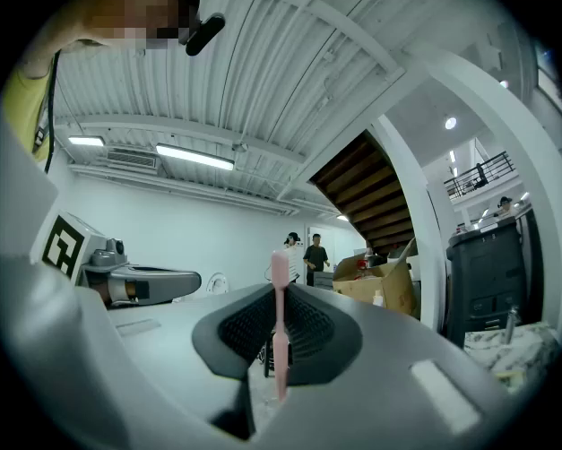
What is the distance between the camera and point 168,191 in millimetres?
2393

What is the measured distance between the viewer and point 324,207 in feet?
10.45

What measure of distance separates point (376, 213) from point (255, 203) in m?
2.41

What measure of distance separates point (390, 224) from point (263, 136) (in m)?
2.72

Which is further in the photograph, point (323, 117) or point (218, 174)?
point (218, 174)

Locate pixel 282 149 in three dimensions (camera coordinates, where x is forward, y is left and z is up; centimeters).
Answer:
(185.9, -2.5, 113.3)

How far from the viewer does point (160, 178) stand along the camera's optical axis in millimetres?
2050

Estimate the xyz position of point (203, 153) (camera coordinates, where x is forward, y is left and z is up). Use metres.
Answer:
(1.568, 1.055, 0.963)

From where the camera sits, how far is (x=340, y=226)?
427.7 cm

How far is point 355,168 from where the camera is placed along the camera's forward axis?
1.83m

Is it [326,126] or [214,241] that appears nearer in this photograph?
[326,126]

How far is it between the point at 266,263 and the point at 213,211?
1.69 metres

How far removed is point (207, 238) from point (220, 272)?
2.422ft

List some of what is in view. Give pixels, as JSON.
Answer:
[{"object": "slim pink plastic toothbrush", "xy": [280, 339]}]

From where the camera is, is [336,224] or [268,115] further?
[336,224]

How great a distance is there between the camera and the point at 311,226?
12.518ft

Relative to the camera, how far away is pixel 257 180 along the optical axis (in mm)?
2755

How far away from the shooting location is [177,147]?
1.41m
